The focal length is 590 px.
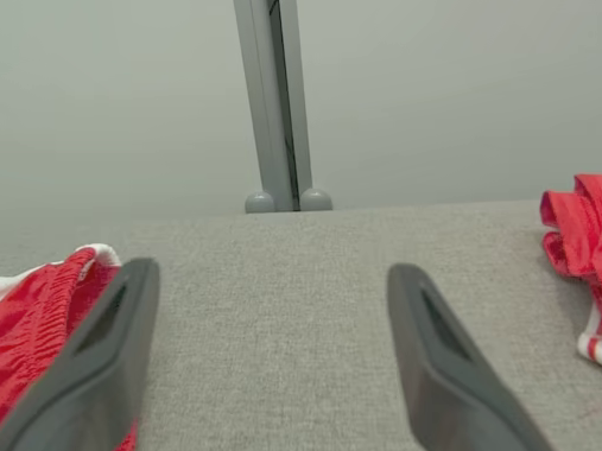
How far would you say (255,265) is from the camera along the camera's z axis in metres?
0.345

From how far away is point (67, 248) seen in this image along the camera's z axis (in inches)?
15.50

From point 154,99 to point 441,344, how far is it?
2.059ft

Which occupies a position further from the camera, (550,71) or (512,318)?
(550,71)

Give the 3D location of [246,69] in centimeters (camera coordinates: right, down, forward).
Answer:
(-6.1, -17.2, 63.9)

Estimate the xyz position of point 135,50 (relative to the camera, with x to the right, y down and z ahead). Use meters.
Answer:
(-0.182, -0.194, 0.637)

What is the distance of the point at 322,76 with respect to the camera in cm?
63.2

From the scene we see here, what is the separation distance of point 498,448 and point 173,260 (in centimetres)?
30.9

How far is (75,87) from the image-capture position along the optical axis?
26.11 inches

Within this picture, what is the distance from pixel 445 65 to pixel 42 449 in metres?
0.611

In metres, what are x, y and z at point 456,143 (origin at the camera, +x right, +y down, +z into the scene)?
(0.173, -0.092, 0.654)

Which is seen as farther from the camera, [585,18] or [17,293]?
[585,18]

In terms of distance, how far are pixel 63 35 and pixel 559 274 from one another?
0.567 m

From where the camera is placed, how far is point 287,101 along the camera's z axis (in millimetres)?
670

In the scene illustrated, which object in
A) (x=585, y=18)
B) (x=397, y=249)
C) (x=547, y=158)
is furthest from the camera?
(x=547, y=158)

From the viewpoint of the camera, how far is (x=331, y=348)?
0.268 m

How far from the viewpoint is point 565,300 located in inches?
11.26

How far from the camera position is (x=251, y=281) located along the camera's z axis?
32.6 cm

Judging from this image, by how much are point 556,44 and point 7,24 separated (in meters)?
0.586

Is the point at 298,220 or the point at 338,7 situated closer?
the point at 298,220

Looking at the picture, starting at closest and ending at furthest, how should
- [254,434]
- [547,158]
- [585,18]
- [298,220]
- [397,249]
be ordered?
1. [254,434]
2. [397,249]
3. [298,220]
4. [585,18]
5. [547,158]

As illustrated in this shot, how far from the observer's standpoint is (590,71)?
605mm

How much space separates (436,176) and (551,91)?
147 mm
